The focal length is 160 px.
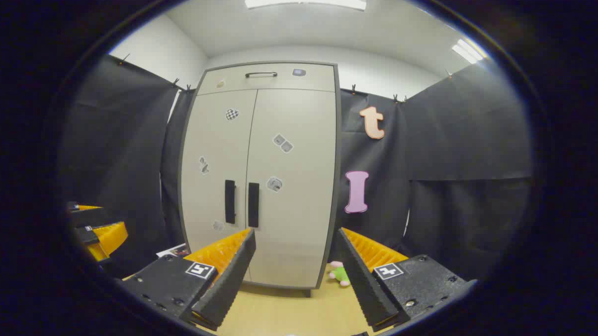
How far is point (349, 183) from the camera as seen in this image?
3.626ft

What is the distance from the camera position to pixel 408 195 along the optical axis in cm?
110.5

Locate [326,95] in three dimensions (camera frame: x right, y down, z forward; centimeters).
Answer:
(10.4, -30.4, 52.0)

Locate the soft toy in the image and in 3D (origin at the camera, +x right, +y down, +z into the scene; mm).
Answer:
(339, 274), at (218, 629, 627)

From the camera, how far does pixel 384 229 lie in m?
1.048

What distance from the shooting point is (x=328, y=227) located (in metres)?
0.484

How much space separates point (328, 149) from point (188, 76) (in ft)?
5.656

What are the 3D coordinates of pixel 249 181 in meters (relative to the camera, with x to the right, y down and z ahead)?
(-0.163, 0.051, 0.498)

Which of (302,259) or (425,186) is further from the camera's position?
(425,186)

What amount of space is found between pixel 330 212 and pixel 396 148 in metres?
1.049

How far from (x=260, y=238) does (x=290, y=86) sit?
63.6 centimetres

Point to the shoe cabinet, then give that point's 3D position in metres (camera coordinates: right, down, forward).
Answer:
(262, 177), at (-0.118, 0.034, 0.497)

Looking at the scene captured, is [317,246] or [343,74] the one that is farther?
[343,74]

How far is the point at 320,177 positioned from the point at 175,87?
1.566 meters

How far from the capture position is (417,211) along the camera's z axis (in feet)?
3.307

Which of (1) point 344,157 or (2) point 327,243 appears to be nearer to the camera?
(2) point 327,243

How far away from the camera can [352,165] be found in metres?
1.142

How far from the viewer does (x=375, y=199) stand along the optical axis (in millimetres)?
1083

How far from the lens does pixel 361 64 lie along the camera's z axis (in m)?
1.355
